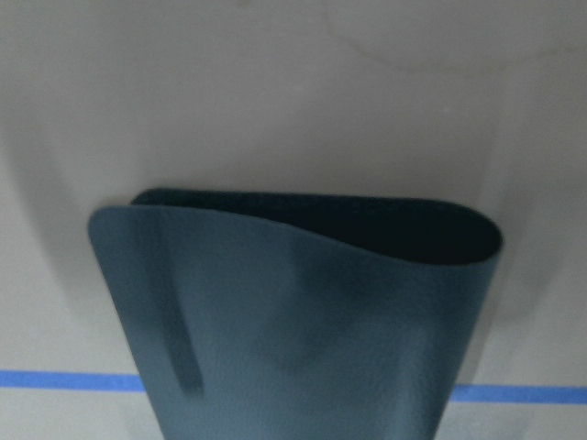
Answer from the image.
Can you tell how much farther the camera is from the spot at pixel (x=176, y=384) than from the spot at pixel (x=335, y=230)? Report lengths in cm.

4

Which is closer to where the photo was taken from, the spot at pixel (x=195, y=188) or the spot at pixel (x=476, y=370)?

spot at pixel (x=195, y=188)

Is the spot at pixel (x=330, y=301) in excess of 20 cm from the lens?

No.

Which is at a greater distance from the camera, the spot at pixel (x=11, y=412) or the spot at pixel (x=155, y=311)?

spot at pixel (x=11, y=412)

